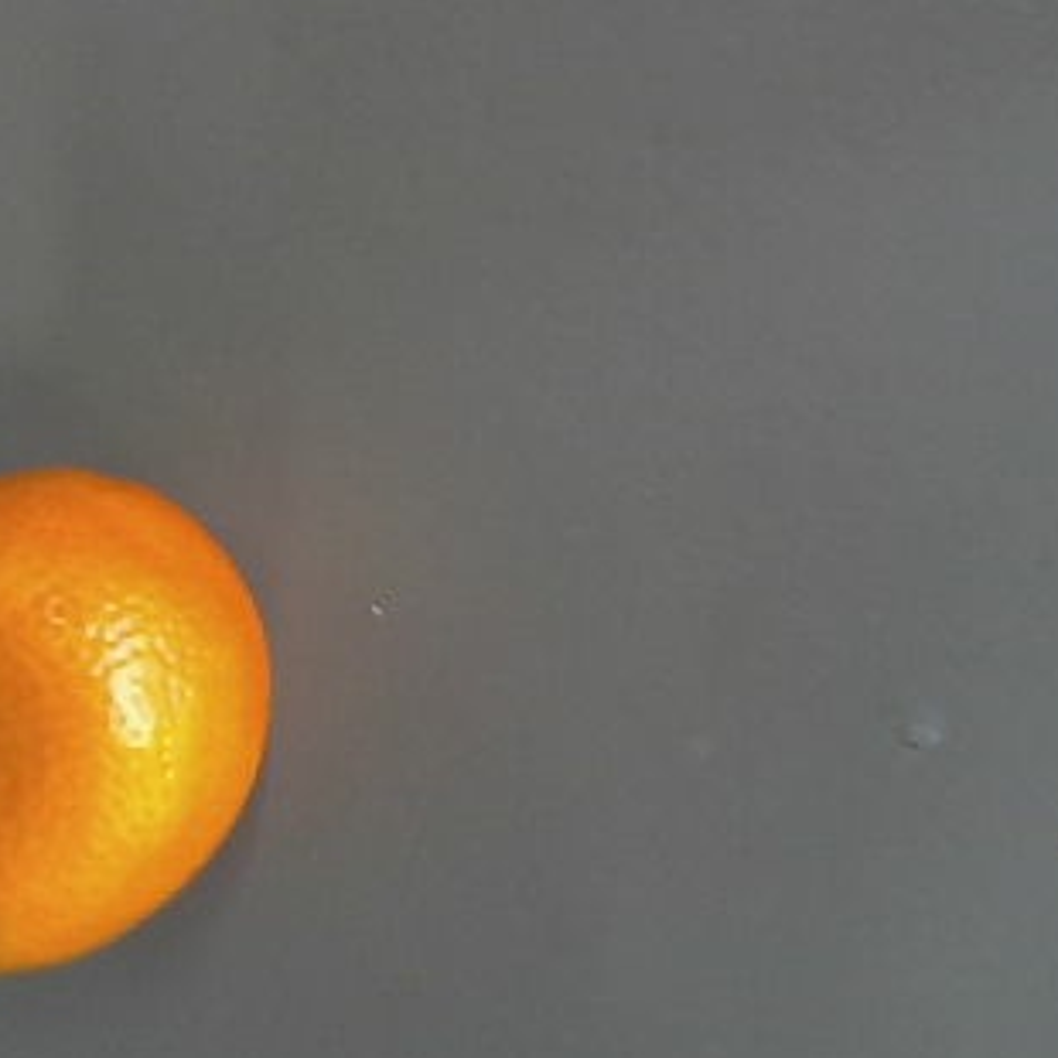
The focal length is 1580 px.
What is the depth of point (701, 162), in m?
0.259
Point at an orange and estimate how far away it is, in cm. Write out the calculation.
Pixel: (18, 677)
Edges: (13, 476), (13, 967)
Size in the image = 967 - 476 = 491 px
True size ≈ 6.9 cm
Depth = focal length · true size / size in the image = 1580 · 6.9 / 491 = 22.2 cm
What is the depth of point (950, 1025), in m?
0.252
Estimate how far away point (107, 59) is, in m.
0.272
